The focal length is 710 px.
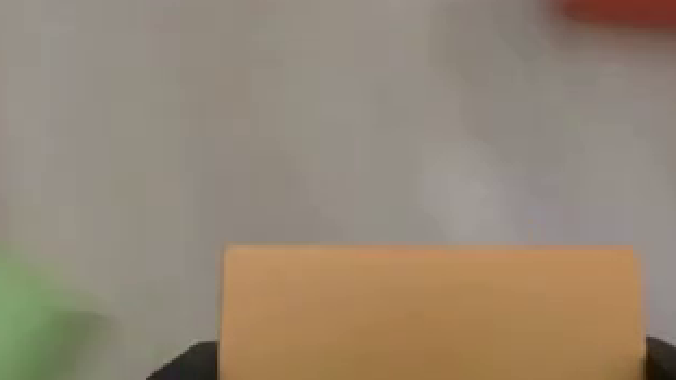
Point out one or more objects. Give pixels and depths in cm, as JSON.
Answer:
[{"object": "orange block", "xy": [429, 348], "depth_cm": 9.4}]

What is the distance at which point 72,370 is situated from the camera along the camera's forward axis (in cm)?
14.4

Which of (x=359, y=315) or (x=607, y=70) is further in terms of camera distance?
(x=607, y=70)

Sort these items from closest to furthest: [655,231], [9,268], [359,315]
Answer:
[359,315]
[655,231]
[9,268]

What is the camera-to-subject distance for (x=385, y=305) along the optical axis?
96mm

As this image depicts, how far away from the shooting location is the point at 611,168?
0.445 feet

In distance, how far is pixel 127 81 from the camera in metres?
0.161

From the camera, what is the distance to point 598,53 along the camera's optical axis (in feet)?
0.468

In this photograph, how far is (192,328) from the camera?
14.2 cm

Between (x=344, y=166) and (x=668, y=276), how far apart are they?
66 millimetres

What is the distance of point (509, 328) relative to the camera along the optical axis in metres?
0.094

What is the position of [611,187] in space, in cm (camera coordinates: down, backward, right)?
(0.0, -13.5, 5.3)

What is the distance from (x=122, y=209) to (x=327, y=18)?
0.060 metres

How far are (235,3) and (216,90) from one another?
0.069 ft

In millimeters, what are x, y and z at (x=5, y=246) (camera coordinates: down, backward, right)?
(13, -156, -73)

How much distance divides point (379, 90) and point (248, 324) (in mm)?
70

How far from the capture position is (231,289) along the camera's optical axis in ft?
0.319

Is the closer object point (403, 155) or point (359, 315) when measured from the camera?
point (359, 315)
